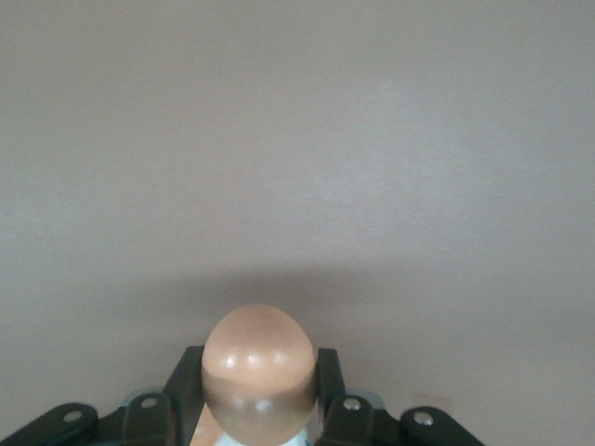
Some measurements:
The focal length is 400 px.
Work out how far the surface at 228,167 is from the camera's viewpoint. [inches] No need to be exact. 12in
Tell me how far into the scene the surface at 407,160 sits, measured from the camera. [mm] 305mm
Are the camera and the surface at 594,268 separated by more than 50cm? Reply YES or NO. NO
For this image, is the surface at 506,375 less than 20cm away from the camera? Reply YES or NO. NO
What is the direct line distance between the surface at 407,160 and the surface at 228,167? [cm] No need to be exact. 14cm
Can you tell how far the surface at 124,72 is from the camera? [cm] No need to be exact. 33cm
